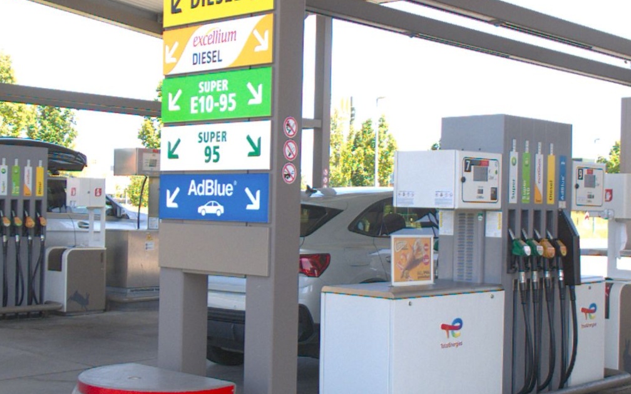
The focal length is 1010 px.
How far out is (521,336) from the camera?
6973 millimetres

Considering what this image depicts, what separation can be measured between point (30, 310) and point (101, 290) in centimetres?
115

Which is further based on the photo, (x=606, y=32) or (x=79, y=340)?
(x=79, y=340)

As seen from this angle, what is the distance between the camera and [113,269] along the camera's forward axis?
43.9 ft

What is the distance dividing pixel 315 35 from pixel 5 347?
20.2 ft

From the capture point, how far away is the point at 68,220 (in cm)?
1425

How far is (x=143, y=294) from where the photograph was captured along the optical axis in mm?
13305

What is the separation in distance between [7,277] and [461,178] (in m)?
7.16

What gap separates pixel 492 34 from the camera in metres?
7.59

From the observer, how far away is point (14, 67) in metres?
28.2

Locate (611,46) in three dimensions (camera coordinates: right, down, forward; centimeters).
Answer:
(219, -106, 757)

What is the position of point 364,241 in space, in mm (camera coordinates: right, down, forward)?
(390, 341, 8144)

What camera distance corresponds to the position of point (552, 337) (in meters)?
7.17

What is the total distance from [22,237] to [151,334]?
214 centimetres

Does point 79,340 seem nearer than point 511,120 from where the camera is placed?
No

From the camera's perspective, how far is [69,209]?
14.3 m

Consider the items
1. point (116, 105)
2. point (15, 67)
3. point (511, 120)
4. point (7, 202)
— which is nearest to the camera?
point (511, 120)

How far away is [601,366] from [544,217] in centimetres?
138

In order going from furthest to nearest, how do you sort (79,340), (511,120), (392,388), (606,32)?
(79,340)
(606,32)
(511,120)
(392,388)

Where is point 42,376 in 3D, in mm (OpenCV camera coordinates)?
(-2281, 1431, 8379)

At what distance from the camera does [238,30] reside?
202 inches

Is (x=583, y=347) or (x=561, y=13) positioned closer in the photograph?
(x=561, y=13)

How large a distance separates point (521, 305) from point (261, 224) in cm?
258
